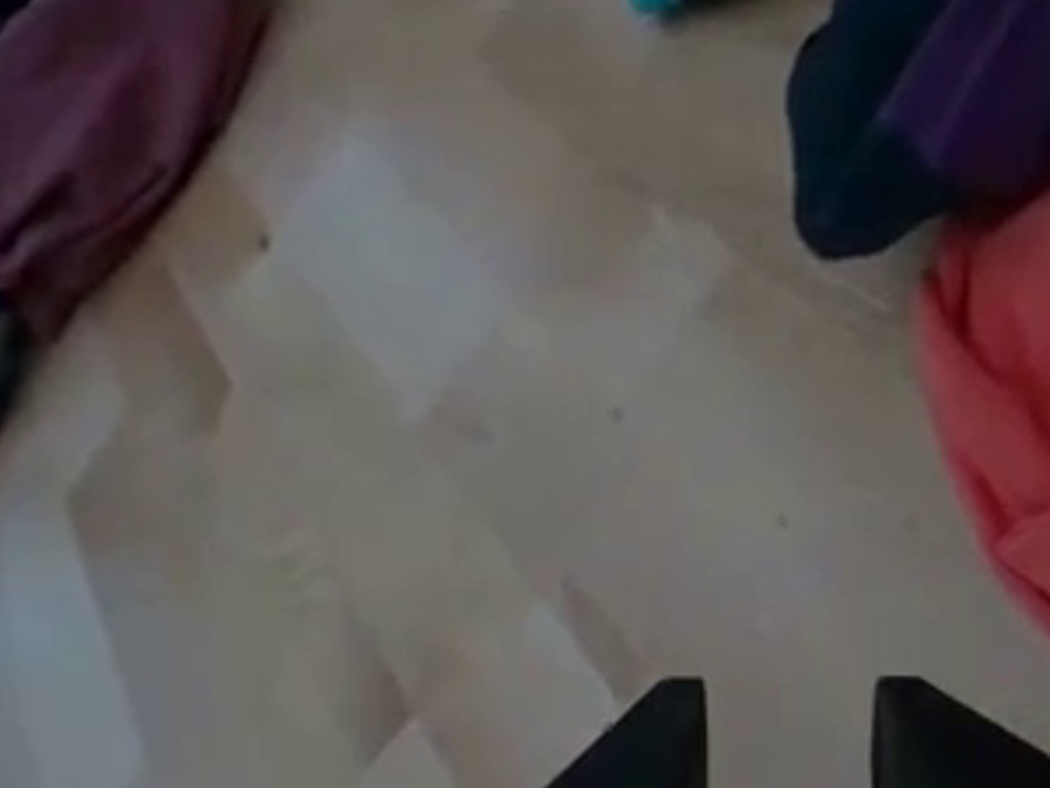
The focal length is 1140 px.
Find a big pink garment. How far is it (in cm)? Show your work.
Position in the image: (113, 68)
Endpoints: (6, 28), (196, 160)
Span in the image = sqrt((196 - 6)^2 + (160 - 28)^2) = 231 px
True span: about 9.1 cm
Distance = focal length * true span / span in the image = 1140 * 9.1 / 231 = 44.9 cm
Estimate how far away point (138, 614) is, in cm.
35.5
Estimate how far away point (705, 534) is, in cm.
23.3
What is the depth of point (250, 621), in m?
0.32
